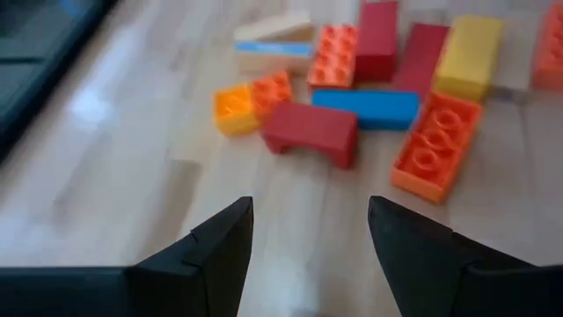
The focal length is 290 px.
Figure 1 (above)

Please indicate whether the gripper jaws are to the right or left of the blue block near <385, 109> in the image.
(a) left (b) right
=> a
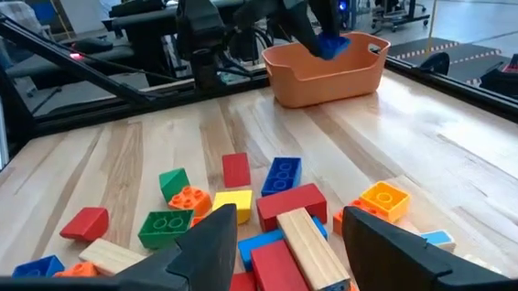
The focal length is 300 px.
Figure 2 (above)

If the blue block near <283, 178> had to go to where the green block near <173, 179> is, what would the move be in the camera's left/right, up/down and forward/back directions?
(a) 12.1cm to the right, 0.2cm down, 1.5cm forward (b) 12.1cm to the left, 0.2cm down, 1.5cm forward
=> b
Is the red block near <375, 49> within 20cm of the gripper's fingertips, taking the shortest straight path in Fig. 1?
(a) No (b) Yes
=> b
